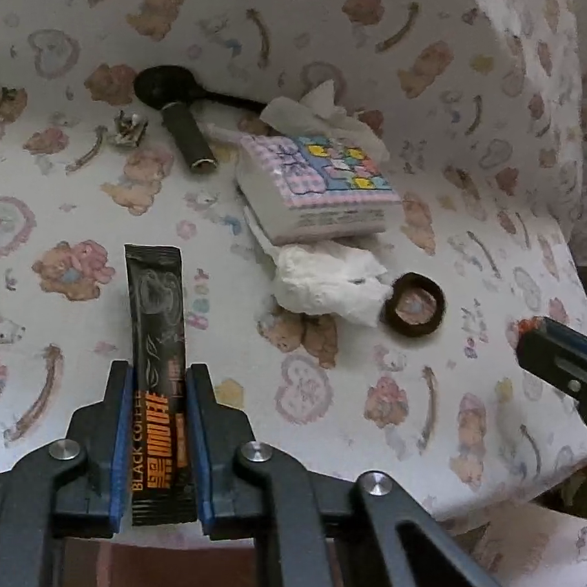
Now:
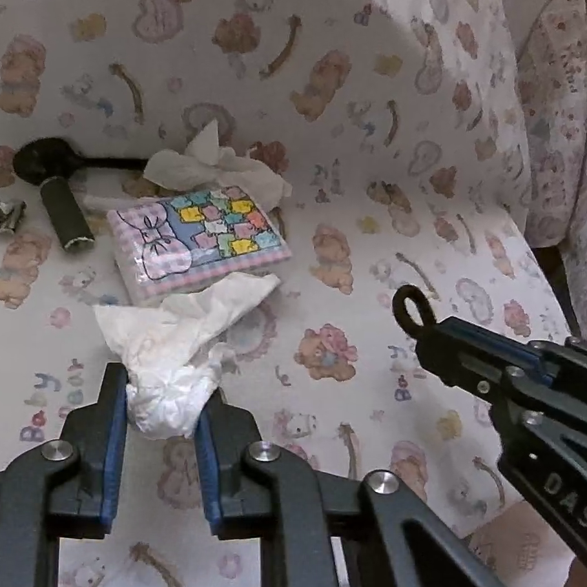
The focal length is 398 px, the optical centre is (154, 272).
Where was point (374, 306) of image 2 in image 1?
[451, 271]
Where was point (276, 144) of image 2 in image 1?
[376, 113]
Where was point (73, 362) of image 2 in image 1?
[199, 272]
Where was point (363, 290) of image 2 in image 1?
[443, 255]
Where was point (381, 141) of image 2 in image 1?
[463, 131]
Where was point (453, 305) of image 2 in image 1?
[511, 289]
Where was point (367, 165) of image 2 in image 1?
[447, 150]
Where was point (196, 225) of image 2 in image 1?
[324, 159]
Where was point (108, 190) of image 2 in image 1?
[226, 124]
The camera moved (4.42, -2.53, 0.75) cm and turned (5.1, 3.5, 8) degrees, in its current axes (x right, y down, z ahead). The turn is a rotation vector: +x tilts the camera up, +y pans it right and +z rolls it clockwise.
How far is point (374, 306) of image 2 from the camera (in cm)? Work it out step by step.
Same point in image 1: (451, 271)
Lens distortion: too large to triangulate
Depth by eye ~ 18.9 cm
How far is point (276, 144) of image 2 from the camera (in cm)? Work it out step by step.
Same point in image 1: (376, 113)
Lens distortion: too large to triangulate
Depth by eye ~ 23.1 cm
